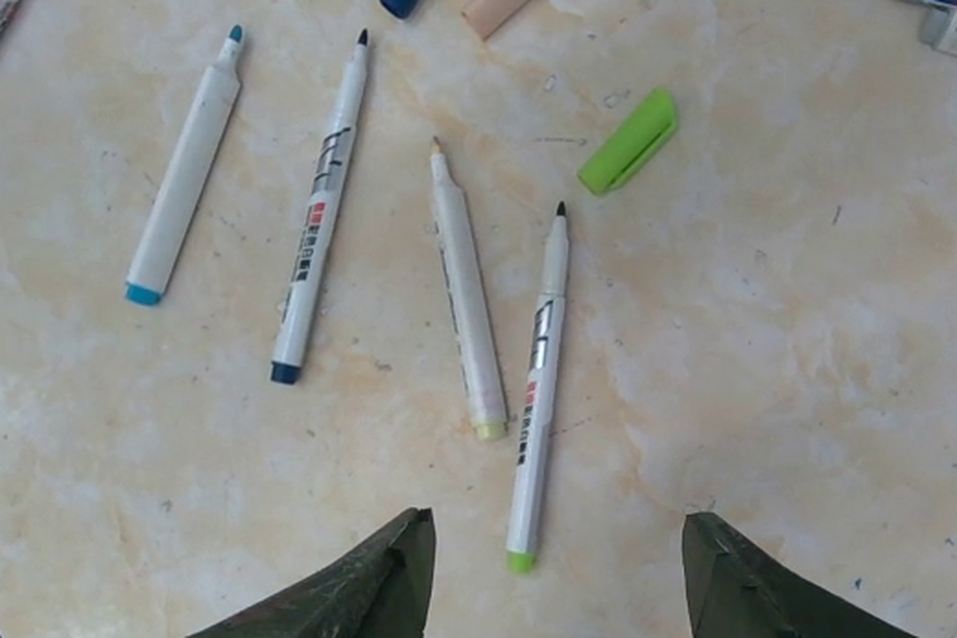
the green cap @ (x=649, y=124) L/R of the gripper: right
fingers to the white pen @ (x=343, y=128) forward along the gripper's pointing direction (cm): 17.4
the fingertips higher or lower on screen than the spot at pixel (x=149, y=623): higher
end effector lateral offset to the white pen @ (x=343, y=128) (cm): 8.2 to the left
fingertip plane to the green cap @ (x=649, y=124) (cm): 16.6
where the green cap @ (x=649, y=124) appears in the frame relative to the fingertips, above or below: above
